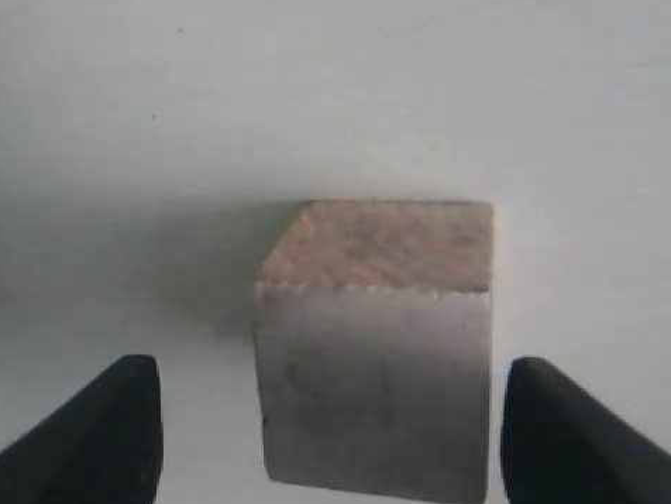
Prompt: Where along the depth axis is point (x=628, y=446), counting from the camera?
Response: It's about 8.9 centimeters away.

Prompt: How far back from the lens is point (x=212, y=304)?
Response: Maybe 16.3 centimeters.

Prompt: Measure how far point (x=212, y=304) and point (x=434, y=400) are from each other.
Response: Somewhere around 6.7 centimeters.

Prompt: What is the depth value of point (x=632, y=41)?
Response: Roughly 12.2 centimeters.

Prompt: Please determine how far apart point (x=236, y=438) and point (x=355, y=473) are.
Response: Looks like 6.2 centimeters.

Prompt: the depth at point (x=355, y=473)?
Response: The camera is 12.3 centimeters from point (x=355, y=473).

